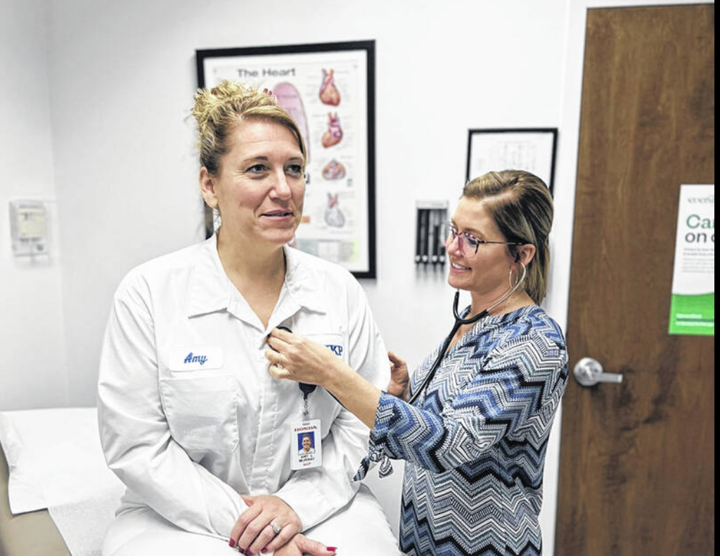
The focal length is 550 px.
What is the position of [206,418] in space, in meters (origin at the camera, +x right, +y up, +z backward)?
(-0.33, -0.30, -1.18)

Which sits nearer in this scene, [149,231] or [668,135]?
[668,135]

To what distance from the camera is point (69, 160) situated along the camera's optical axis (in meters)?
2.12

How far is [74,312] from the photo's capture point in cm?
219

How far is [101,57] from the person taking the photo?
6.70ft

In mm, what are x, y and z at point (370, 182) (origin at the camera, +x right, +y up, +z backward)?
(37, 327, -1902)

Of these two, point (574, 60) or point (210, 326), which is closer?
point (210, 326)

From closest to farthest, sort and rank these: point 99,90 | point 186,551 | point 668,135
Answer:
point 186,551 < point 668,135 < point 99,90

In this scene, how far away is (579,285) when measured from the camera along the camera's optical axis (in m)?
1.83

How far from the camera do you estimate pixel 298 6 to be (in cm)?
189

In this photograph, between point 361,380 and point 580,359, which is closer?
point 361,380

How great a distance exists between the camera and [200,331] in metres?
1.22

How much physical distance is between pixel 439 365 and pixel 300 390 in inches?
12.7

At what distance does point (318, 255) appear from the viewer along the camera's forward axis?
1.99m

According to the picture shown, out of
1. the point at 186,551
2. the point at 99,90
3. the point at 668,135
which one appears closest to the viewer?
the point at 186,551

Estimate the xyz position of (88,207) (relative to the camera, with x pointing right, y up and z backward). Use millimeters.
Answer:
(-1040, 271, -2123)

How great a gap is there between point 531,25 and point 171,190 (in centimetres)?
136

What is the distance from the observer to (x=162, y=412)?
3.93ft

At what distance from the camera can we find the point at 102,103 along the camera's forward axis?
2064 millimetres

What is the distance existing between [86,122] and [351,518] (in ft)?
5.65

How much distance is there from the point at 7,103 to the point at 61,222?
459 mm

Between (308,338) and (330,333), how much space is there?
0.06 meters

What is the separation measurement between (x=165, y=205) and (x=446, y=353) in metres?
1.29
